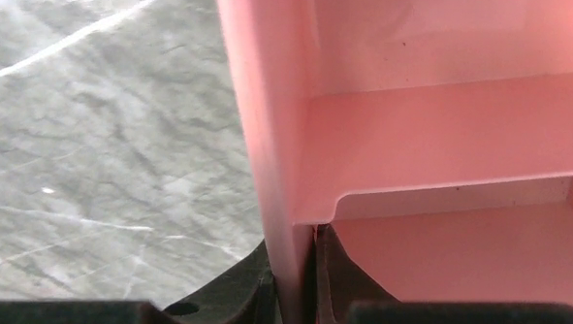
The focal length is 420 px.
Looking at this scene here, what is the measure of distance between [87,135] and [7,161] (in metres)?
0.039

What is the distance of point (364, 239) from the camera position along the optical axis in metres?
0.175

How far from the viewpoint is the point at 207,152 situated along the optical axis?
178mm

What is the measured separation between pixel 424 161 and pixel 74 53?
5.14 inches

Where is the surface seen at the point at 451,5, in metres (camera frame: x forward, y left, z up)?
(0.144, -0.058, 0.055)

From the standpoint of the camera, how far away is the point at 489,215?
0.176 m

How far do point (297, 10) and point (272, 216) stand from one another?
7.4cm

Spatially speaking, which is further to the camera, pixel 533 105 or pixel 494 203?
pixel 494 203

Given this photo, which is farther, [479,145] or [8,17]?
[8,17]

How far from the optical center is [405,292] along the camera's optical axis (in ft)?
0.500

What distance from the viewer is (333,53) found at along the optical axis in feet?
0.507

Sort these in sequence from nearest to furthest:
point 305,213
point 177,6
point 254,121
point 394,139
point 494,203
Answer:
point 254,121, point 305,213, point 394,139, point 177,6, point 494,203

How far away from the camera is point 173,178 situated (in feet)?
0.608

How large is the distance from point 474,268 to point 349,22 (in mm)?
104

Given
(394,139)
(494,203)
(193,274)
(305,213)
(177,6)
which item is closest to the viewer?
(305,213)

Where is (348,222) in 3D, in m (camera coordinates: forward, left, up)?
(0.184, -0.028, -0.027)

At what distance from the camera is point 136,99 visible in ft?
0.553

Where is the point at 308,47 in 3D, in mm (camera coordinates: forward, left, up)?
(152, -8, 41)

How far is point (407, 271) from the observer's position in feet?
0.521

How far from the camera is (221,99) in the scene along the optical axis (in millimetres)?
166

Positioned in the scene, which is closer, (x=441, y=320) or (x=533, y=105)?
(x=441, y=320)

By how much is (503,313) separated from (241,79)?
2.29 inches

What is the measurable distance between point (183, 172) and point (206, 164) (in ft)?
0.036
